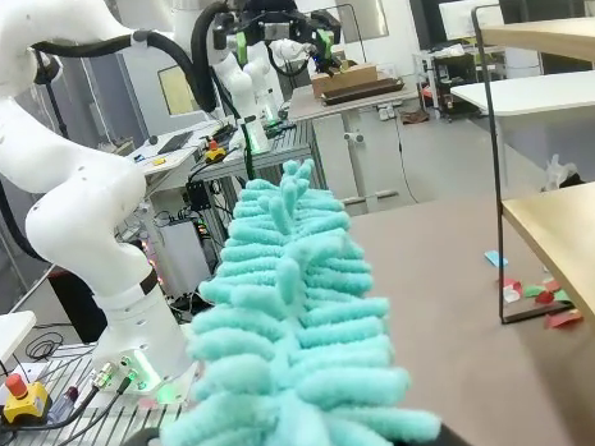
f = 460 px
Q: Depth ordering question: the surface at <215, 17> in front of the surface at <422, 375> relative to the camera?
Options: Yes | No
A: No
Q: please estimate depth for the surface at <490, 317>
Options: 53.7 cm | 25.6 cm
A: 53.7 cm
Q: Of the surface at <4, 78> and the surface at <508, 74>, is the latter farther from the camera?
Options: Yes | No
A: Yes
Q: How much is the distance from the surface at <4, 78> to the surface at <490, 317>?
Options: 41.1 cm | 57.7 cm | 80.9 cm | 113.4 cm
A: 80.9 cm
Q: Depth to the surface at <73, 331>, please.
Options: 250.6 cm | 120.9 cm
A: 250.6 cm
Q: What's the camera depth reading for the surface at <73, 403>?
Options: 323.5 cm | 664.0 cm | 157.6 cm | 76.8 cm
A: 76.8 cm
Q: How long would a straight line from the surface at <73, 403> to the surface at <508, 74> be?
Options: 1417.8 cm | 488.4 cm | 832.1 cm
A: 488.4 cm
